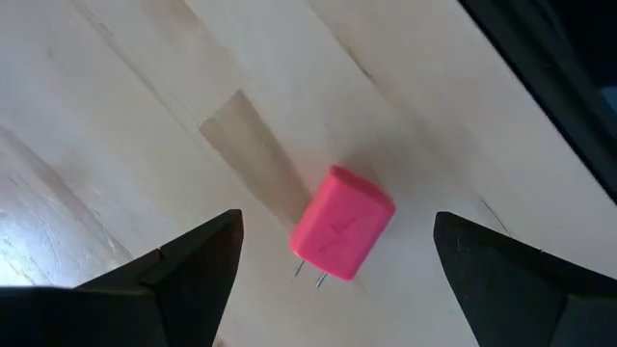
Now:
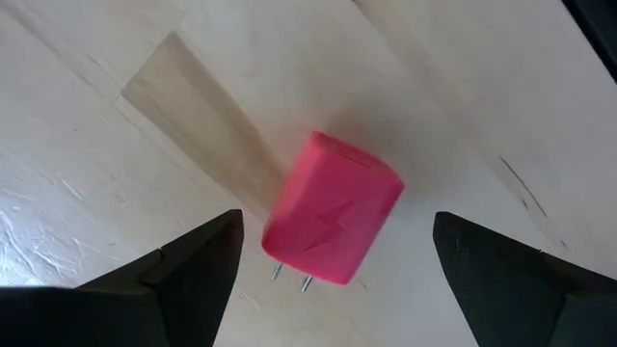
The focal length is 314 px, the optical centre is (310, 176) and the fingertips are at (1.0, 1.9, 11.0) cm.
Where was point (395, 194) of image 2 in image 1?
[389, 215]
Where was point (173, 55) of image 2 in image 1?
[239, 106]
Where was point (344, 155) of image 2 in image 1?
[353, 184]
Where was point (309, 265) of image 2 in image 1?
[323, 261]
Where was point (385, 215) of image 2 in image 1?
[380, 230]
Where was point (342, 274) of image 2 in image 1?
[347, 271]
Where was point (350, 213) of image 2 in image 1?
[354, 226]
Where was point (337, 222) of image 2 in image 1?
[345, 232]
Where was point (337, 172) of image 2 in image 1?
[347, 196]
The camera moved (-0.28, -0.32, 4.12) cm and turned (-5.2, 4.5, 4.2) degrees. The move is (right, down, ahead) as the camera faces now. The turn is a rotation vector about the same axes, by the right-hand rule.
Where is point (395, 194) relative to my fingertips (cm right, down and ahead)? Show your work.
Match in image 1: (389, 215)
Lens distortion: small
With the camera's turn undone = (389, 215) rotated by (5.2, -4.5, -4.2) degrees = (364, 181)
Disparity in x = 364 - 395 = -31 px
Pixels from centre = 364 - 310 = 54 px
Depth = (focal length · move right - pixels from centre · move ahead) / disparity = (314 · (-0.28) - 54 · 4.12) / (-31) = (-87.92 - 222.48) / (-31) = -310.4 / (-31) = 10.0 cm
Right of the camera = (x - centre x) · depth / focal length = (395 - 310) · 10.0 / 314 = 2.7 cm
Down from the camera = (y - centre y) · depth / focal length = (194 - 176) · 10.0 / 314 = 0.6 cm
From the fingertips = (right, down, depth) - fingertips = (2.7, 0.6, 10.0) - (1.0, 1.9, 11.0) = (1.7, -1.3, -1.0) cm
Would closing now pinch that exact spot? maybe
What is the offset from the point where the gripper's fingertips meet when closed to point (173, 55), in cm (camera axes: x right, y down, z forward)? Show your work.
Match in image 1: (239, 106)
Lens distortion: small
With the camera's turn undone = (239, 106) rotated by (5.2, -4.5, -4.2) degrees = (204, 80)
Disparity in x = 204 - 173 = 31 px
Pixels from centre = 204 - 310 = -106 px
Depth = (focal length · move right - pixels from centre · move ahead) / disparity = (314 · (-0.28) - (-106) · 4.12) / 31 = (-87.92 - (-436.72)) / 31 = 348.8 / 31 = 11.3 cm
Right of the camera = (x - centre x) · depth / focal length = (173 - 310) · 11.3 / 314 = -4.9 cm
Down from the camera = (y - centre y) · depth / focal length = (55 - 176) · 11.3 / 314 = -4.4 cm
From the fingertips = (right, down, depth) - fingertips = (-4.9, -4.4, 11.3) - (1.0, 1.9, 11.0) = (-5.9, -6.3, 0.3) cm
Would closing now pinch that exact spot? no
